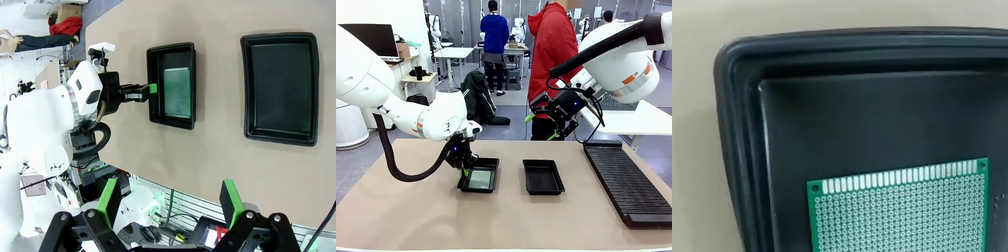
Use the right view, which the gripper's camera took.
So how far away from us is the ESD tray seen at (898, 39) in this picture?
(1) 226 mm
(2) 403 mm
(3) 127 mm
3
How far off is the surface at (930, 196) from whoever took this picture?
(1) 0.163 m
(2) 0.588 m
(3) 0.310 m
1
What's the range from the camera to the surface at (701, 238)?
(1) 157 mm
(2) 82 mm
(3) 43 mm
1
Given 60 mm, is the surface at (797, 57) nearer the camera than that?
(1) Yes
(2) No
2
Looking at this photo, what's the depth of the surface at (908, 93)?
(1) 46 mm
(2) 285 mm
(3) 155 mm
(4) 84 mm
3
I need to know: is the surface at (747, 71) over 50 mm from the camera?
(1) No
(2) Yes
2
